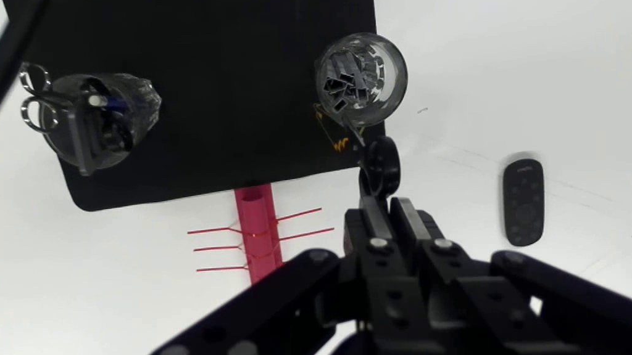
Quick one: depth of the pink strip at [258, 218]? Measure in mm. No need to be exact. Leave out the unit. 518
the depth at the remote at [524, 202]? Measure in mm. No need to be exact. Leave out the unit. 569
Can you see whether point [186, 352] or point [445, 283] is farther from the camera? point [445, 283]
Measure how far the remote at [524, 202] and the pink strip at [258, 218] are from each other. Measure in mm. No need to be exact. Leave out the unit. 335
